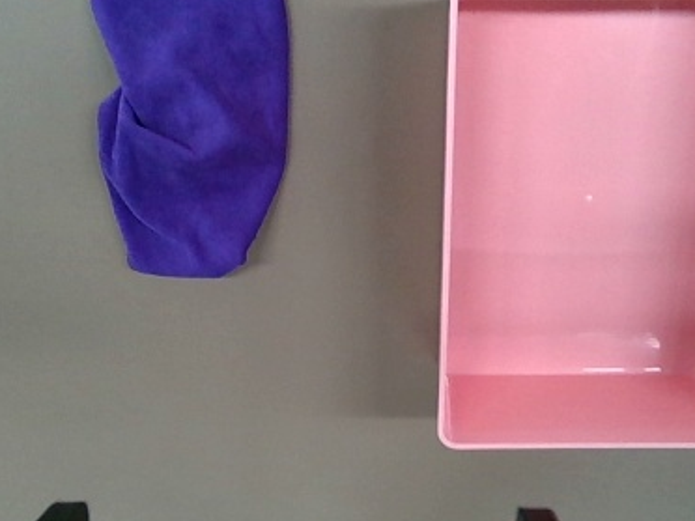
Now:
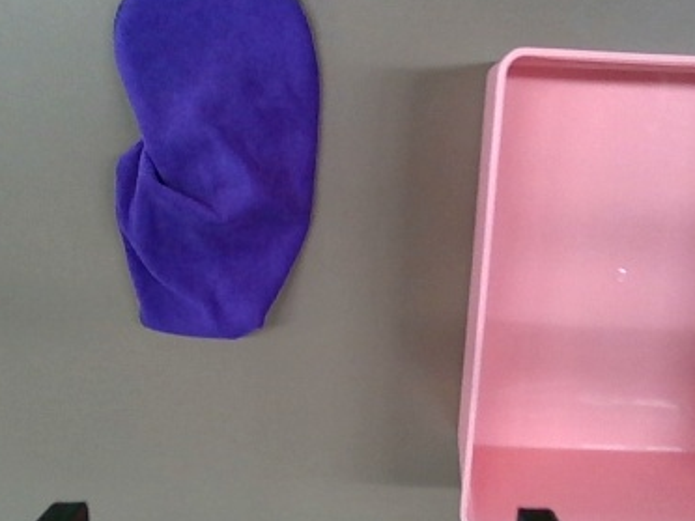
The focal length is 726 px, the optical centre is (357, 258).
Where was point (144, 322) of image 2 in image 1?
[132, 264]
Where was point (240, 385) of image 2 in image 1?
[226, 323]
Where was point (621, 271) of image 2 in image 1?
[586, 197]
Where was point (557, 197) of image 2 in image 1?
[521, 126]
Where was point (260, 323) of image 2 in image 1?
[242, 261]
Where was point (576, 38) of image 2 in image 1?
out of view
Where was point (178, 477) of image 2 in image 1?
[172, 415]
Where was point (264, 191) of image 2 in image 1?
[239, 130]
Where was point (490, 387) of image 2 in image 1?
[466, 316]
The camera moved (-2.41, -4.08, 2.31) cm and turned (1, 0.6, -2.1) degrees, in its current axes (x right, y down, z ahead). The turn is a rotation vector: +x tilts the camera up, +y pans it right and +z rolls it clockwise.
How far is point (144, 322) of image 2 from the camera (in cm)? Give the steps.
Same point in image 1: (132, 264)
Lens distortion: small
Corrected for the turn = (132, 264) rotated by (-1, -0.6, 2.1) degrees = (123, 268)
Parallax in y = 268 − 322 = -54 px
Pixels from centre = 268 − 258 = 10 px
Depth = (focal length × move down − pixels from centre × move ahead) ÷ parallax = (726 × (-4.08) − 10 × 2.31) ÷ (-54) = (-2962.08 − 23.1) ÷ (-54) = -2985.18 ÷ (-54) = 55.3 cm
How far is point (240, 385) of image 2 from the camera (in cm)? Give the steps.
Same point in image 1: (226, 323)
Lens distortion: small
Corrected for the turn = (226, 323) rotated by (-1, -0.6, 2.1) degrees = (215, 331)
Parallax in y = 331 − 385 = -54 px
Pixels from centre = 331 − 258 = 73 px
Depth = (focal length × move down − pixels from centre × move ahead) ÷ parallax = (726 × (-4.08) − 73 × 2.31) ÷ (-54) = (-2962.08 − 168.63) ÷ (-54) = -3130.71 ÷ (-54) = 58.0 cm
